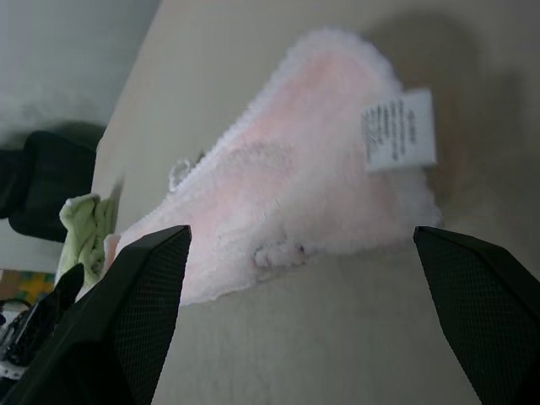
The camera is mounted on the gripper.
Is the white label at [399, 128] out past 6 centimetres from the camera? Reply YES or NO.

YES

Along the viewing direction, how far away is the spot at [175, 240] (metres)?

Around 0.088 metres.

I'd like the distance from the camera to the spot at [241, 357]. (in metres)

0.192 metres, roughly.

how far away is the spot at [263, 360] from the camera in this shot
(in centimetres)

Roughly 17.7 centimetres.

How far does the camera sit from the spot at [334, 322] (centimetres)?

Estimated at 14.4 centimetres.

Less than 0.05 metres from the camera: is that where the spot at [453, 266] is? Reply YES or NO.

NO

